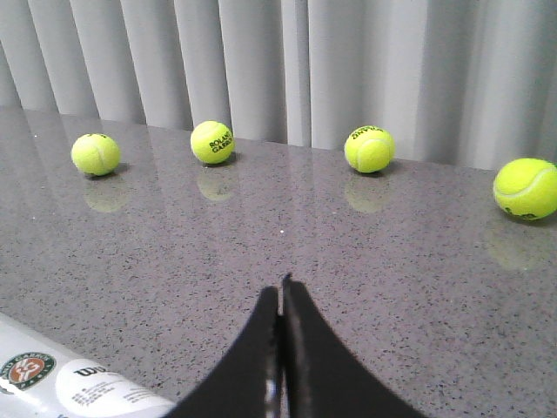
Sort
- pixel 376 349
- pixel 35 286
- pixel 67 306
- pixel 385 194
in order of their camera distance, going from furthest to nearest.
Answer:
pixel 385 194 → pixel 35 286 → pixel 67 306 → pixel 376 349

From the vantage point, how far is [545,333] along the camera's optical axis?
1.087 ft

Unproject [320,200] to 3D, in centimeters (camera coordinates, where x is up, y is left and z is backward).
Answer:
(-0.2, -5.8, -55.4)

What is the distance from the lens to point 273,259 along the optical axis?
0.44m

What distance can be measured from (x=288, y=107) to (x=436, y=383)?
1.723 feet

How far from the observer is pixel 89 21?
88.7 cm

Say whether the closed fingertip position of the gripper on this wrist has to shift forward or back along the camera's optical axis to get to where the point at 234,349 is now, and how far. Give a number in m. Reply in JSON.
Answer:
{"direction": "back", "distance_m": 0.035}

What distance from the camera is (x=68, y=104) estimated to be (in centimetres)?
102.3

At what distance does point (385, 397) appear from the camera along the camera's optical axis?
2.57 inches

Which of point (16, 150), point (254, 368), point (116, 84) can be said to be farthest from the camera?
point (116, 84)

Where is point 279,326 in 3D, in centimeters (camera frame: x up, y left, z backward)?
(-2.7, -0.1, -9.1)

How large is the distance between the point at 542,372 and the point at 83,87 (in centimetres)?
101.6

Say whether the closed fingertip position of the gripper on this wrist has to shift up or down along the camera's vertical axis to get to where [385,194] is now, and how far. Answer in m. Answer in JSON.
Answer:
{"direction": "up", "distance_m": 0.038}

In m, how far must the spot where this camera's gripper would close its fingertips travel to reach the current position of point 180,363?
0.24

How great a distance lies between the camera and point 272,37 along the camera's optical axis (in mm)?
699

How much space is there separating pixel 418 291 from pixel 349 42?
408 mm

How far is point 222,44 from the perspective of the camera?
2.464ft

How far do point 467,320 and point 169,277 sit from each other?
0.27 m

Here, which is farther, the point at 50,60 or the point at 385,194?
the point at 50,60

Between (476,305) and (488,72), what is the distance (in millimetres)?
351

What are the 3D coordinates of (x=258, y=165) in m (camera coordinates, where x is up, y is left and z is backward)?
(0.052, 0.027, -0.674)

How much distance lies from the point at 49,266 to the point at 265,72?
456 mm

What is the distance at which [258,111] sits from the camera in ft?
2.54

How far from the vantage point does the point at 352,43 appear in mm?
643

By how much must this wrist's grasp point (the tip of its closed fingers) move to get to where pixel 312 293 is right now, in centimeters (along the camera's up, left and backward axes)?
(-5.4, -3.1, -27.5)

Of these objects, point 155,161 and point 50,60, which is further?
point 50,60

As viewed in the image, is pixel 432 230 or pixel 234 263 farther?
pixel 432 230
